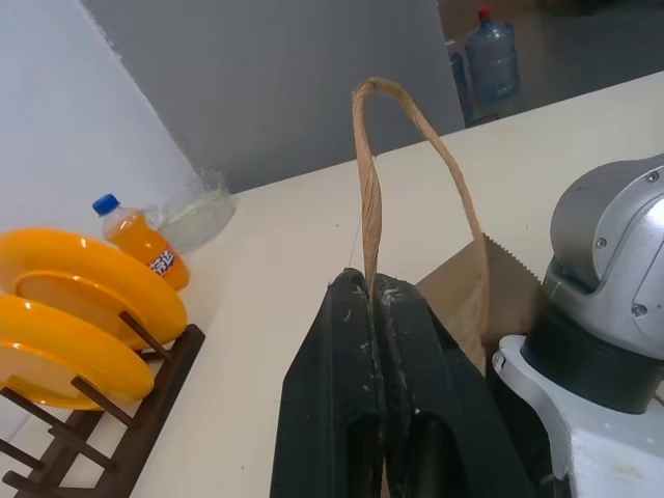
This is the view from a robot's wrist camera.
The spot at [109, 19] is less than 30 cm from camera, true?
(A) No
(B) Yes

A

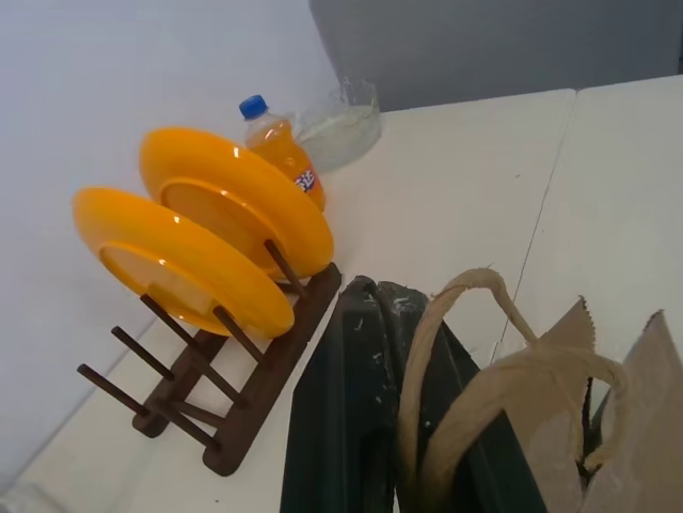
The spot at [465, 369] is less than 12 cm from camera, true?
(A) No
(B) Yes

B

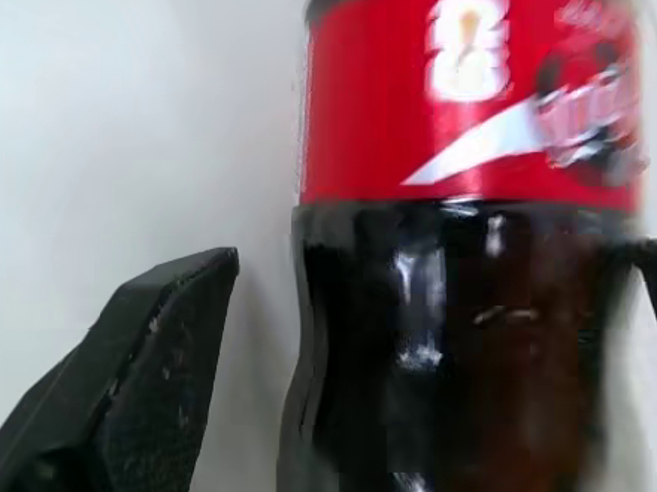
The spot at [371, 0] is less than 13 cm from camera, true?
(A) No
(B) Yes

B

